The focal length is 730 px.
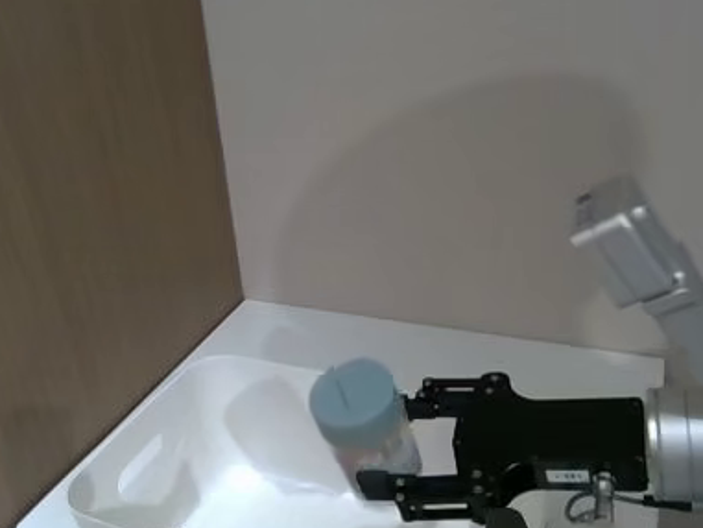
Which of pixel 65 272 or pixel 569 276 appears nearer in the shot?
pixel 65 272

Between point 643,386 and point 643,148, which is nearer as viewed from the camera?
point 643,148

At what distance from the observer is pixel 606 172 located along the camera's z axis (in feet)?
2.32

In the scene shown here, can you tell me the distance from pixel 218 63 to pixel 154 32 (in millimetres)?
101

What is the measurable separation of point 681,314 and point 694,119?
41.2 centimetres

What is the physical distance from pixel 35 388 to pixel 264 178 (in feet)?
1.16

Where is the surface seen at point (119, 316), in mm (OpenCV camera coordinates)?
(-228, 52, 699)

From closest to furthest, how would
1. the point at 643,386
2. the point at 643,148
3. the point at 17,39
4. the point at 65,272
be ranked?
the point at 17,39
the point at 65,272
the point at 643,148
the point at 643,386

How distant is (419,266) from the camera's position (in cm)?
82.5

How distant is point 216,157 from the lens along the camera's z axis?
2.726 ft

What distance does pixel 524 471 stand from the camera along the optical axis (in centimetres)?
37.8

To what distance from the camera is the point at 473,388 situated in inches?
16.84

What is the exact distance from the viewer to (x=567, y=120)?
0.70m

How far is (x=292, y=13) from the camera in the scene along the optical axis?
29.02 inches

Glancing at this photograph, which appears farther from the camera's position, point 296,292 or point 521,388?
point 296,292

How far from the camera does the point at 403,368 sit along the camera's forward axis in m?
0.79

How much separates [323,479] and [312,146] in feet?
1.19

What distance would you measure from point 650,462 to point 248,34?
584 mm

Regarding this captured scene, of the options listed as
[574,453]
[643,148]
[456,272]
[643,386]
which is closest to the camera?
[574,453]

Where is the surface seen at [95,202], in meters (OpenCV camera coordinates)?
(-0.233, -0.056, 0.650)

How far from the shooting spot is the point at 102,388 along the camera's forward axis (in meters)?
0.69

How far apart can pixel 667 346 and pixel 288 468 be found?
1.384ft

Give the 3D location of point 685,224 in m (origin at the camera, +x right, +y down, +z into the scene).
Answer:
(0.316, -0.037, 0.709)
